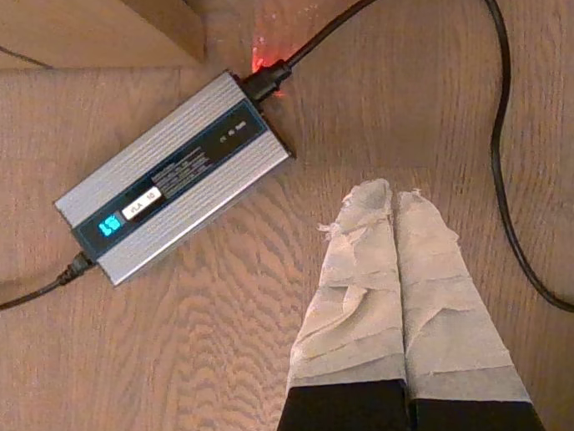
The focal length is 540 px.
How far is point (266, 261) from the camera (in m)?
0.566
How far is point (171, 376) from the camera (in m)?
0.577
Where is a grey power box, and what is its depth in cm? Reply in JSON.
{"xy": [194, 161], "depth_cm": 50.8}
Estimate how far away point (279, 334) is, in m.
0.570
